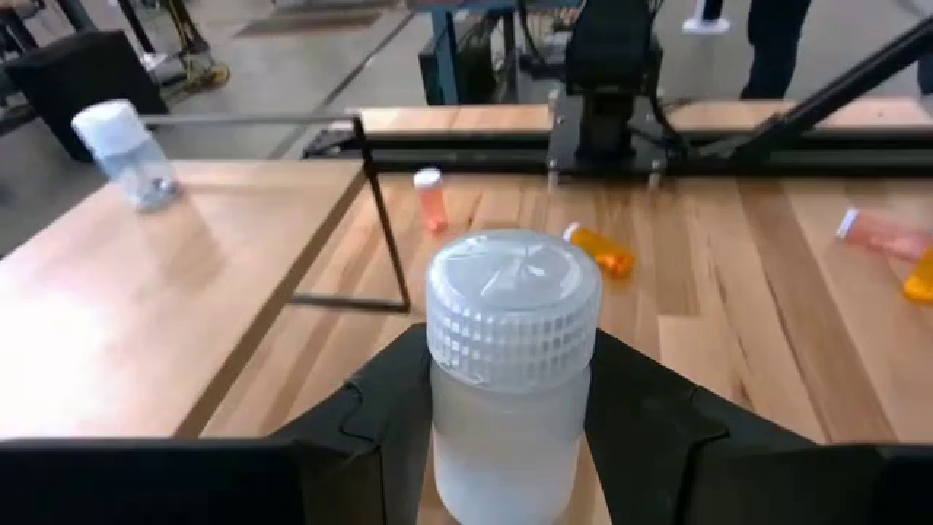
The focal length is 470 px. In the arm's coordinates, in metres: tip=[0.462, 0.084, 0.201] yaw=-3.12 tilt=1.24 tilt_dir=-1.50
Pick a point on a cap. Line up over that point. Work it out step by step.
Cap: pixel (513, 286)
Spot straight below the gripper: (513, 348)
Gap right in the picture ≈ 0.002 m
Gap up in the picture ≈ -0.010 m (as if seen from straight overhead; perspective puts the point's pixel above the landing spot)
Picture right, in the arm's axes = (cos(yaw), sin(yaw)) = (cos(-3.12), sin(-3.12)) = (-1.000, -0.022)
Picture up, in the arm's axes = (-sin(yaw), cos(yaw)) = (0.022, -1.000)
Move = gap right × picture right + gap up × picture up = 0.002 × (-1.000, -0.022) + (-0.010) × (0.022, -1.000) = (-0.002, 0.010) m
Target = tip + move = (0.462, 0.084) + (-0.002, 0.010) = (0.460, 0.094) m
Distance to move = √((-0.002)² + 0.010²) = 0.010 m
Already lined up (within 0.02 m)? 0.010 < 0.02, so yes
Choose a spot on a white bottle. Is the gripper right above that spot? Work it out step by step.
White bottle: pixel (108, 126)
Spot straight below the gripper: (513, 348)
Gap right in the picture ≈ -0.231 m
Gap up in the picture ≈ 0.199 m
Picture right, in the arm's axes = (cos(yaw), sin(yaw)) = (cos(-3.12), sin(-3.12)) = (-1.000, -0.022)
Picture up, in the arm's axes = (-sin(yaw), cos(yaw)) = (0.022, -1.000)
Move = gap right × picture right + gap up × picture up = -0.231 × (-1.000, -0.022) + 0.199 × (0.022, -1.000) = (0.235, -0.194) m
Target = tip + move = (0.462, 0.084) + (0.235, -0.194) = (0.697, -0.110) m
Distance to move = √(0.235² + (-0.194)²) = 0.305 m
Lined up (within 0.02 m)? 0.305 ≥ 0.02, so no
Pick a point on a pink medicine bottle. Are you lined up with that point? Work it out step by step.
Pink medicine bottle: pixel (429, 184)
Spot straight below the gripper: (513, 348)
Gap right in the picture ≈ -0.070 m
Gap up in the picture ≈ 0.341 m
Picture right, in the arm's axes = (cos(yaw), sin(yaw)) = (cos(-3.12), sin(-3.12)) = (-1.000, -0.022)
Picture up, in the arm's axes = (-sin(yaw), cos(yaw)) = (0.022, -1.000)
Move = gap right × picture right + gap up × picture up = -0.070 × (-1.000, -0.022) + 0.341 × (0.022, -1.000) = (0.078, -0.339) m
Target = tip + move = (0.462, 0.084) + (0.078, -0.339) = (0.540, -0.255) m
Distance to move = √(0.078² + (-0.339)²) = 0.348 m
Lined up (within 0.02 m)? 0.348 ≥ 0.02, so no
